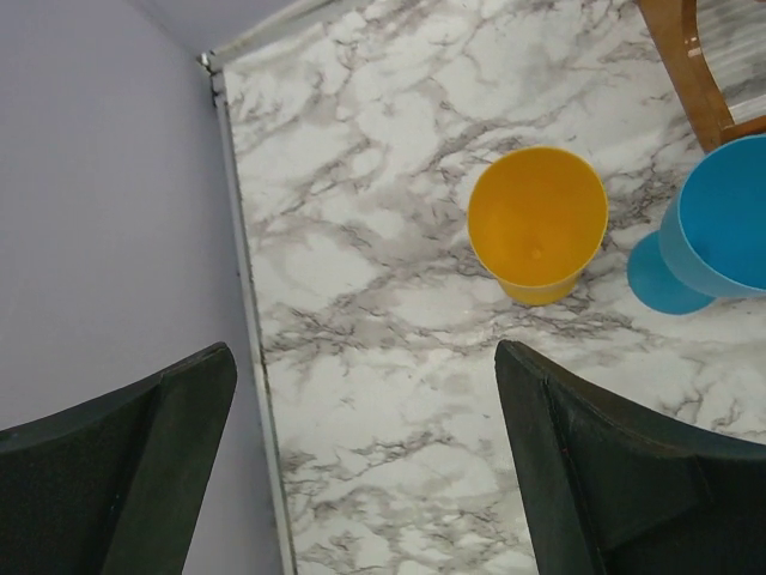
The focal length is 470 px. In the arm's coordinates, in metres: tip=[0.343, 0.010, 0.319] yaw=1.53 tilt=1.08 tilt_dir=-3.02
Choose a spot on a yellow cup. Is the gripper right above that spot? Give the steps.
Yellow cup: at (539, 206)
Where the gripper would land: (471, 369)
Error right in the picture ≈ 0.064 m
Error up in the picture ≈ 0.102 m
Picture right, in the arm's axes = (cos(yaw), sin(yaw)) = (cos(1.53), sin(1.53)) = (0.041, 0.999)
Picture up, in the arm's axes = (-sin(yaw), cos(yaw)) = (-0.999, 0.041)
Move = error right × picture right + error up × picture up = 0.064 × (0.041, 0.999) + 0.102 × (-0.999, 0.041) = (-0.099, 0.068) m
Target = tip + move = (0.343, 0.010) + (-0.099, 0.068) = (0.244, 0.078) m
Length of the move = √((-0.099)² + 0.068²) = 0.120 m
Lined up (within 0.02 m)? 0.120 ≥ 0.02, so no
